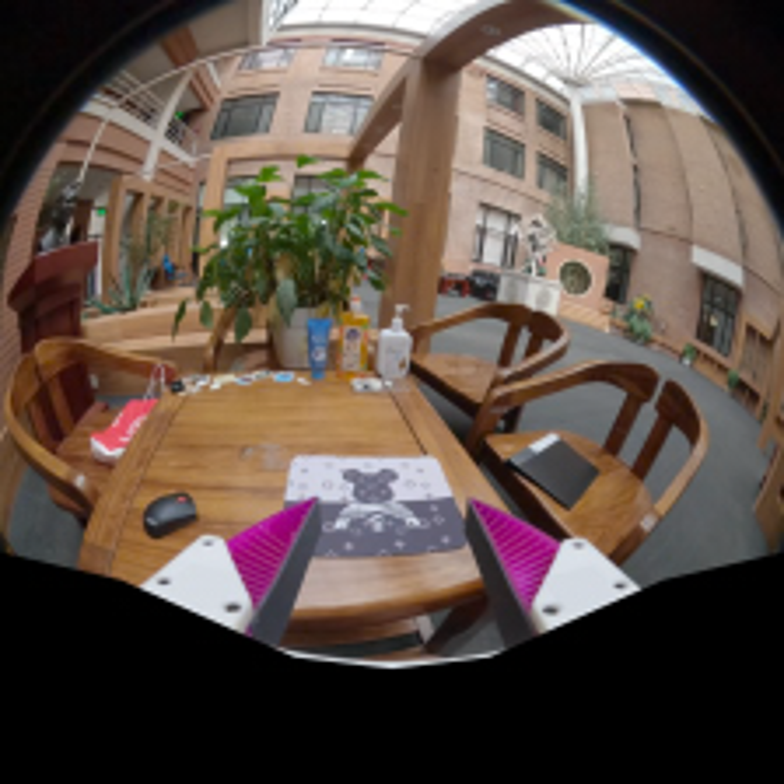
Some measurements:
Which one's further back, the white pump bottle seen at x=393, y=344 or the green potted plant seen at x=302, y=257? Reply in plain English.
That would be the green potted plant.
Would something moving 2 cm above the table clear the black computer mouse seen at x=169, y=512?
no
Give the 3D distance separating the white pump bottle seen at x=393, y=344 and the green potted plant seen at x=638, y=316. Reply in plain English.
Close to 781 cm.
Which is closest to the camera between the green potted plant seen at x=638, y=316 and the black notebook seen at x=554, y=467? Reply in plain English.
The black notebook is closer to the camera.
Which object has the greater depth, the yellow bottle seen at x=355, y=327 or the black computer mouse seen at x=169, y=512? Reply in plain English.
The yellow bottle, by depth.
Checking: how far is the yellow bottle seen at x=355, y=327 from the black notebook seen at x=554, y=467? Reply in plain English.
Close to 68 cm.
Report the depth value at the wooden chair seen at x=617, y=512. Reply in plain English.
Maybe 62 cm.
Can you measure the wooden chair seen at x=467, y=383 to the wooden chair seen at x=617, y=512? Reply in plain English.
Close to 84 cm.
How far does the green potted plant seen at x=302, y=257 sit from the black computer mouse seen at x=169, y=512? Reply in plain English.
approx 108 cm
